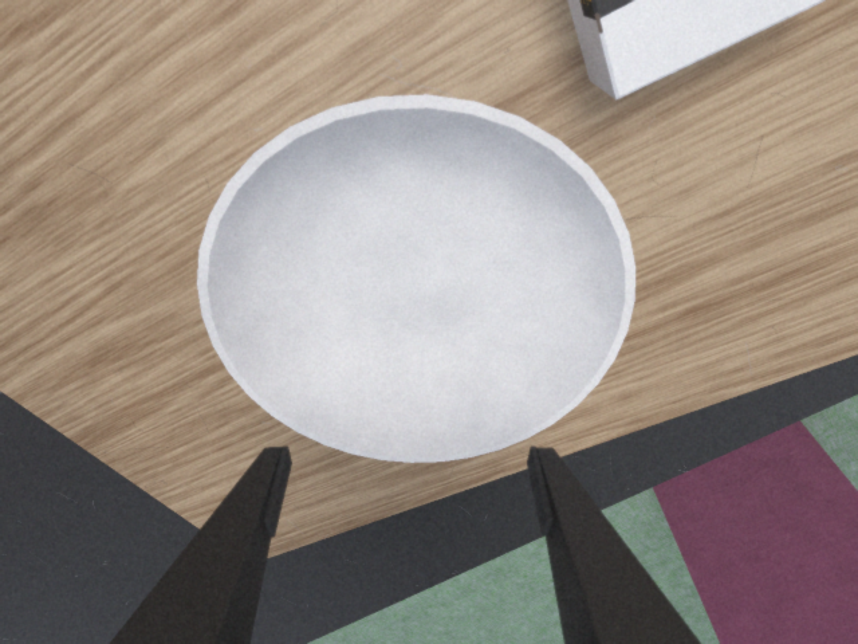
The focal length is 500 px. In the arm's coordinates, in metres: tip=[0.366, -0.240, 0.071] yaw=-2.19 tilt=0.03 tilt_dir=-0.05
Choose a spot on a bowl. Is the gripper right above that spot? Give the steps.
Bowl: pixel (416, 278)
Where the gripper would land: (415, 288)
Gap right in the image ~ 0.000 m
Gap up in the image ~ 0.005 m
Image right, in the arm's axes = (cos(yaw), sin(yaw)) = (cos(-2.19), sin(-2.19)) = (-0.580, -0.814)
Image up, in the arm's axes = (-sin(yaw), cos(yaw)) = (0.814, -0.580)
Move = gap right * image right + gap up * image up = 0.000 * (-0.580, -0.814) + 0.005 * (0.814, -0.580) = (0.004, -0.003) m
Goal = tip + move = (0.366, -0.240) + (0.004, -0.003) = (0.370, -0.243) m
Length of the move = sqrt(0.004**2 + (-0.003)**2) = 0.005 m
Lined up (within 0.02 m)? 0.005 < 0.02, so yes
